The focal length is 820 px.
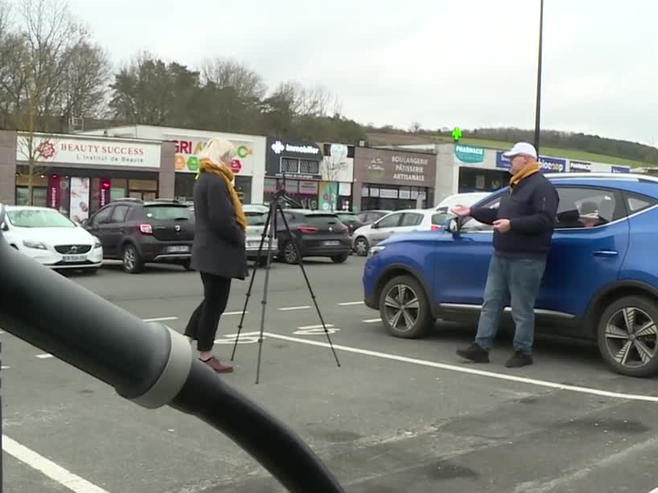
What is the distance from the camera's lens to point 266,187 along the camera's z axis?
41.4 m

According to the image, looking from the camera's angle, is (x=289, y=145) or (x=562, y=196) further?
(x=289, y=145)

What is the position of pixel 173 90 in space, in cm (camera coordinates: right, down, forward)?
(-994, -997, 5312)

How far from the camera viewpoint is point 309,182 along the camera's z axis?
43.7 m

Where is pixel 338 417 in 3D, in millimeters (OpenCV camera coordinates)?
(66, 1161, 5576)

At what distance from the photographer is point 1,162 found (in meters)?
33.6

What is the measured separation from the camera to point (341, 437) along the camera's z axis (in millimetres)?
5109

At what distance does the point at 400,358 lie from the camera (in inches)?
304

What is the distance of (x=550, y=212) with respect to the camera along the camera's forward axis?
6.90 meters

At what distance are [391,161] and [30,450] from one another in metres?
43.2

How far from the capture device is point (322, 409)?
580cm

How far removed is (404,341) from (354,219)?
66.5 ft

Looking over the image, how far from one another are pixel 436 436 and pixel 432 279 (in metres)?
3.43

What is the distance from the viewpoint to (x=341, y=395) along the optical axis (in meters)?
6.25

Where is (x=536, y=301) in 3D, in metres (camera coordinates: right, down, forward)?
(1.91, 0.51, 7.43)

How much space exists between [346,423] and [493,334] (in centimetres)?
236

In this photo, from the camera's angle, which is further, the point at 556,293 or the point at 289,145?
the point at 289,145

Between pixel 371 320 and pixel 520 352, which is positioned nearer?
pixel 520 352

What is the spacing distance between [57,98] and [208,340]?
120 feet

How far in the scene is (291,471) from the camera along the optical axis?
98 centimetres

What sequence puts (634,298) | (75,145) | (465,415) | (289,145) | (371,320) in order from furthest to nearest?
(289,145)
(75,145)
(371,320)
(634,298)
(465,415)

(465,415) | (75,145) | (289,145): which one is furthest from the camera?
(289,145)

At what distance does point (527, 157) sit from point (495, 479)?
11.9 feet
